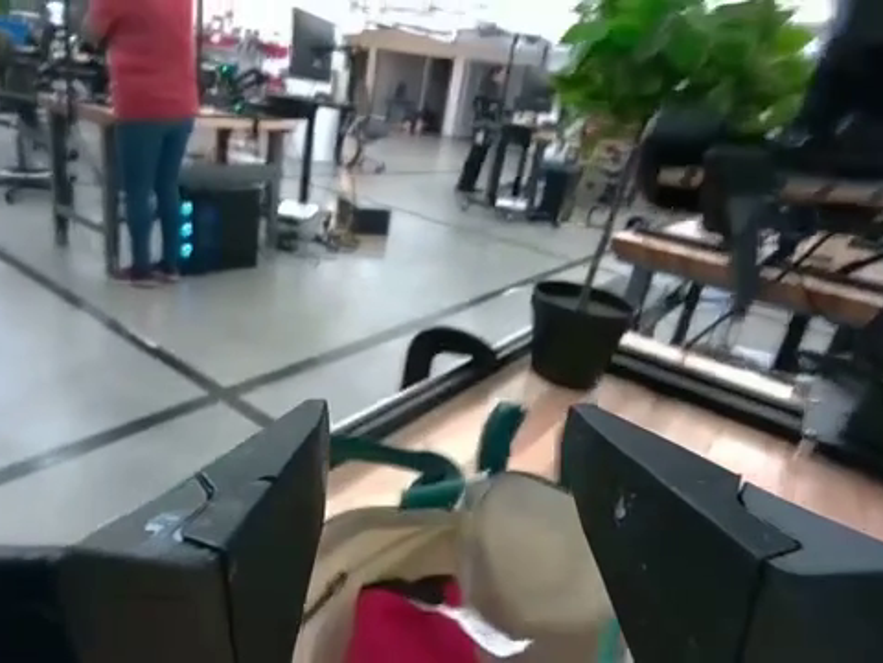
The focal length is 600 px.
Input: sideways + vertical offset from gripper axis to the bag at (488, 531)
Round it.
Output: right by 0.03 m; down by 0.11 m
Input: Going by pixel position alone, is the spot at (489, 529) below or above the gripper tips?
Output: below
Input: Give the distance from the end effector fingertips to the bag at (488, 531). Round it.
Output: about 0.17 m
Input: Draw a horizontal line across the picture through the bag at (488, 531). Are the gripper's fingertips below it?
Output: no
